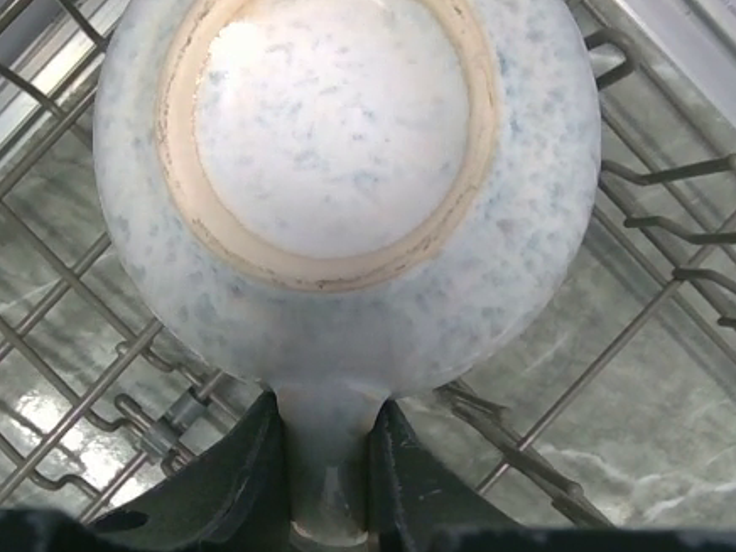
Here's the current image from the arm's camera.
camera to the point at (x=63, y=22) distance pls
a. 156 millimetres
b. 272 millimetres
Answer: b
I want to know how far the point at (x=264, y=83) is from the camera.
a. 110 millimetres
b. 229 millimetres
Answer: a
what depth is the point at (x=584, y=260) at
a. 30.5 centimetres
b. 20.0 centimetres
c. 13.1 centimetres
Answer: a
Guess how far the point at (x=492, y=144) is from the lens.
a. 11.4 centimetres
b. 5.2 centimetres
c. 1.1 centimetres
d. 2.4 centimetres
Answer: a
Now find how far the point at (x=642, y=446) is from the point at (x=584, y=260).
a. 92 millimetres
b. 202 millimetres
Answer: a
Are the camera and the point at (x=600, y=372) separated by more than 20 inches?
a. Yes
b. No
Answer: b
